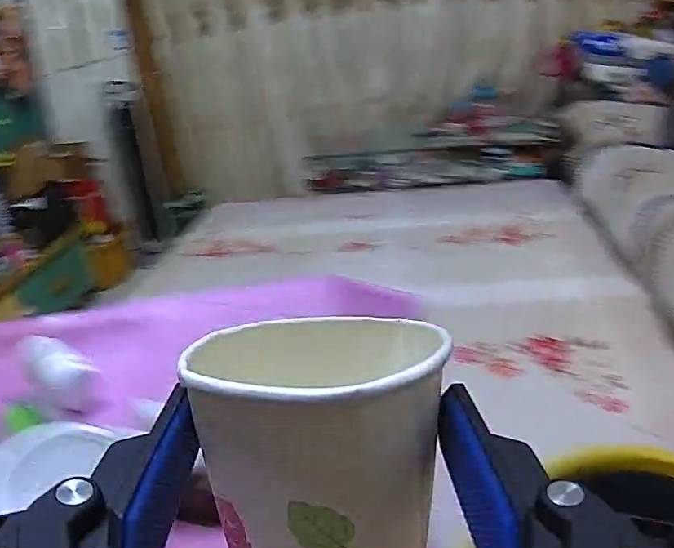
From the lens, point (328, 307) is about 45 cm away.
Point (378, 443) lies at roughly 10 cm from the camera.
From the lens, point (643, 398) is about 94 cm away.
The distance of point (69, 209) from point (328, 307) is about 205 cm.
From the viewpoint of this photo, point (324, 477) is 9 cm away.
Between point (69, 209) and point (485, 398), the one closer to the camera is point (485, 398).
